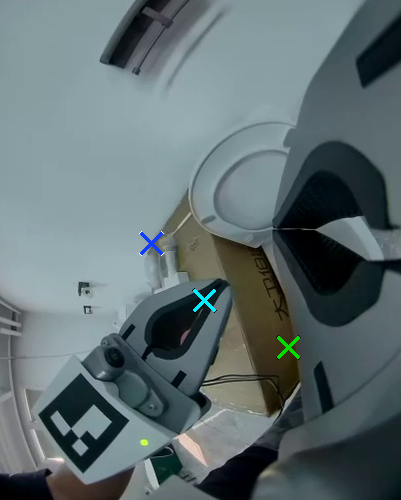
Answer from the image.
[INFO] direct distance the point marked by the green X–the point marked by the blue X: 866 mm
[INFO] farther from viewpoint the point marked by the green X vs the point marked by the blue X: the point marked by the blue X
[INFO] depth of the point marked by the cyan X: 151 mm
